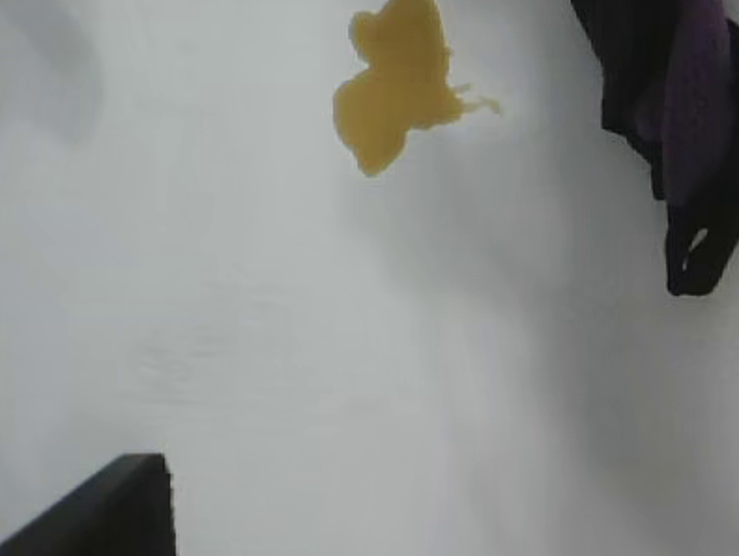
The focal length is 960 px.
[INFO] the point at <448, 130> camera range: 34.0 centimetres
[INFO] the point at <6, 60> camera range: 51.5 centimetres
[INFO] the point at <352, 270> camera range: 37.8 centimetres
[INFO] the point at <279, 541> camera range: 42.2 centimetres
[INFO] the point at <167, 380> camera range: 46.0 centimetres
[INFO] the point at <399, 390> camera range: 36.9 centimetres
